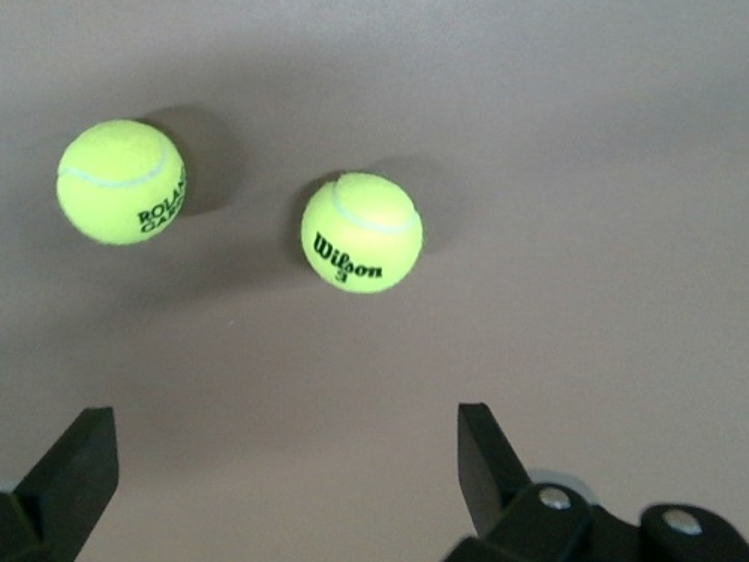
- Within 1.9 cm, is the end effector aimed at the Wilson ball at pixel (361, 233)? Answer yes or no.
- no
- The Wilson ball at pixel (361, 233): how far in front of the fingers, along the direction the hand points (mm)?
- 144 mm
